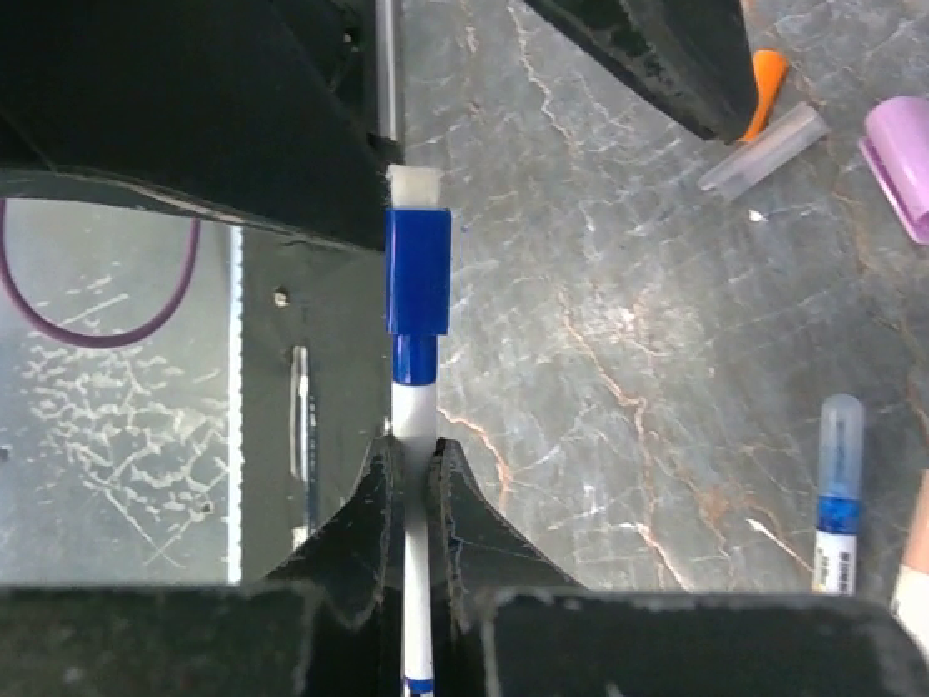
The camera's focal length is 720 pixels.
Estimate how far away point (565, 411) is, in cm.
29.6
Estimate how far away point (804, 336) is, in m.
0.245
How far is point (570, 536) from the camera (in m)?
0.289
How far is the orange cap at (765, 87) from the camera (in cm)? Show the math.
Physical size: about 2.8 cm
Opposite edges: (759, 131), (772, 50)
Apparent size = sqrt((772 - 759)^2 + (131 - 50)^2) = 82 px
Depth = focal length * physical size / apparent size = 720 * 2.8 / 82 = 24.6 cm
